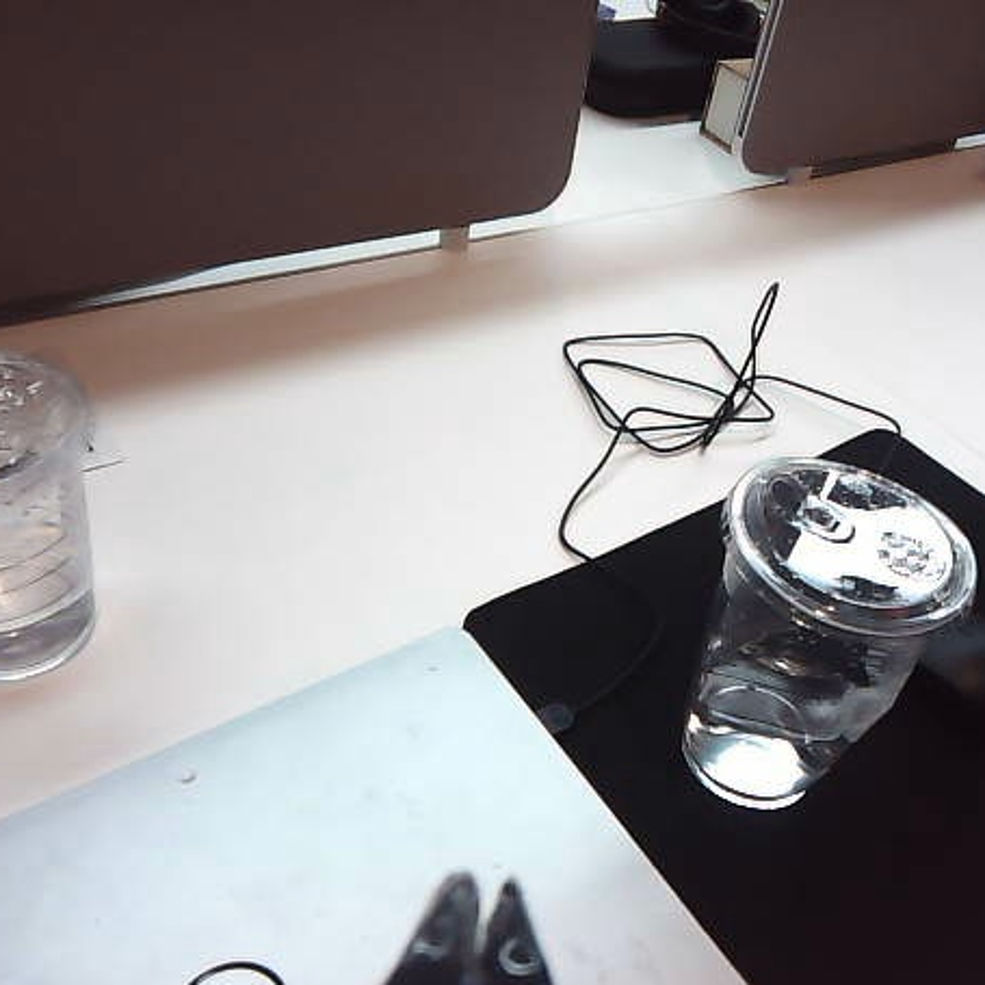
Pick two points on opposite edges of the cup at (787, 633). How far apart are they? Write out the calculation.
True size ≈ 7.9 cm
Endpoints: (710, 619), (917, 658)
Size in the image = sqrt((917 - 710)^2 + (658 - 619)^2) = 211 px
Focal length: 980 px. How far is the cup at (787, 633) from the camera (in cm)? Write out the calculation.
Depth = focal length * true size / size in the image = 980 * 7.9 / 211 = 36.7 cm
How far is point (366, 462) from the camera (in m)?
0.587
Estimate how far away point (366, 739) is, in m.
0.426
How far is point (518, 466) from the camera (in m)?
0.608
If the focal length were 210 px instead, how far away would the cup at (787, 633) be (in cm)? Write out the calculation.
Depth = focal length * true size / size in the image = 210 * 7.9 / 211 = 7.9 cm
